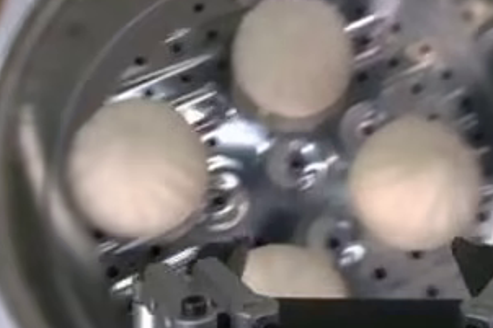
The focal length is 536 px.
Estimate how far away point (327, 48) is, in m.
0.319
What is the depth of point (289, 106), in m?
0.332
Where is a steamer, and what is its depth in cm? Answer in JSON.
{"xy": [30, 65], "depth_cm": 27.3}
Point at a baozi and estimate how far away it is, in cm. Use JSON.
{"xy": [415, 181], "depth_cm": 28.9}
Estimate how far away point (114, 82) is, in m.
0.339
